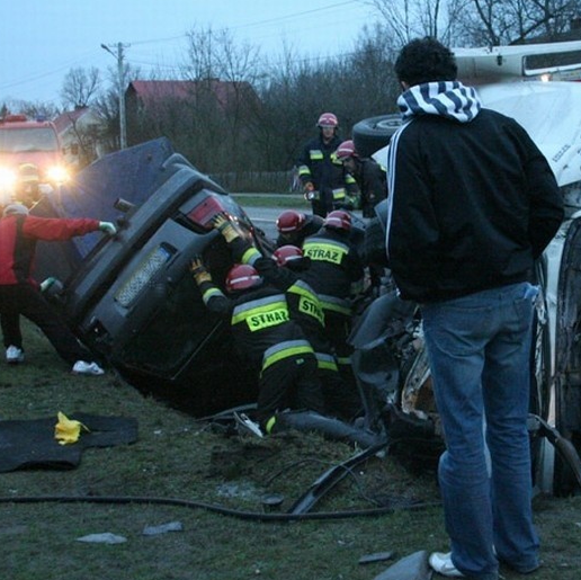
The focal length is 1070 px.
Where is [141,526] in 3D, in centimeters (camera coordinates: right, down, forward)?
(-64, 101, 460)

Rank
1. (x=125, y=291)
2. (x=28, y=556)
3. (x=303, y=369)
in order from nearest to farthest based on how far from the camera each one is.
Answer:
(x=28, y=556)
(x=303, y=369)
(x=125, y=291)

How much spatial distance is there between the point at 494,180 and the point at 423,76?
1.41 ft

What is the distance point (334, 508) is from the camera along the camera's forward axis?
15.1 ft

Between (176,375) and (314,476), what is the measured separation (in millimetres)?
2830

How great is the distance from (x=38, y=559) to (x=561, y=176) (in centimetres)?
351

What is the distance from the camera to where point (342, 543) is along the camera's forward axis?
4.16 metres

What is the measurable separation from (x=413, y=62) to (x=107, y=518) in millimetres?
2419

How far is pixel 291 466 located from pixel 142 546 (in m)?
0.98

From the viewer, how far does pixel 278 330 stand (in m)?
6.72

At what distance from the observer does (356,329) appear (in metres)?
5.83

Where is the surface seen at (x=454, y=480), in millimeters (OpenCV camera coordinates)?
(554, 643, 3618)

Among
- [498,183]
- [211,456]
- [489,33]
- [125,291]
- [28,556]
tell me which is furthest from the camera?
[489,33]

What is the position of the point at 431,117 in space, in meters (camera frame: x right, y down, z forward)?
(0.47, -0.57, 3.52)

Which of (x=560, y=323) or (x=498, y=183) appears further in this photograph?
(x=560, y=323)

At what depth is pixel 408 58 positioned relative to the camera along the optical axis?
11.8ft

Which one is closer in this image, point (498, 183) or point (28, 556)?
point (498, 183)

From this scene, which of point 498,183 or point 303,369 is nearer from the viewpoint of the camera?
point 498,183

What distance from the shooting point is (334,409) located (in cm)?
708

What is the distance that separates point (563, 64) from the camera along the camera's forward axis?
28.7 feet

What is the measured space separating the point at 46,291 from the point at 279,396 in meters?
2.72

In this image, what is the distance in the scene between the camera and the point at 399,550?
158 inches

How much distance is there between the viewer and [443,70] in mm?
3585
